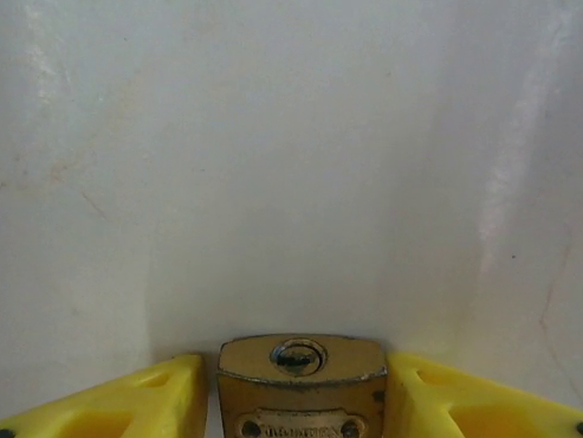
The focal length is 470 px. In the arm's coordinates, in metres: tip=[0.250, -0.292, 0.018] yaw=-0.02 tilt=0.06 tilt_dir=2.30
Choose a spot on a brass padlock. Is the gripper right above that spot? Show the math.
Brass padlock: pixel (303, 426)
Going straight down, the gripper lands at: (293, 379)
Error right in the image: about 0.002 m
Error up in the image: about 0.004 m
Image right, in the arm's axes = (cos(yaw), sin(yaw)) = (cos(-0.02), sin(-0.02)) = (1.000, -0.020)
Image up, in the arm's axes = (-sin(yaw), cos(yaw)) = (0.020, 1.000)
Move = error right * image right + error up * image up = 0.002 * (1.000, -0.020) + 0.004 * (0.020, 1.000) = (0.002, 0.004) m
Goal = tip + move = (0.250, -0.292) + (0.002, 0.004) = (0.252, -0.288) m
Distance to move = sqrt(0.002^2 + 0.004^2) = 0.004 m
Lined up (within 0.02 m)? 0.004 < 0.02, so yes
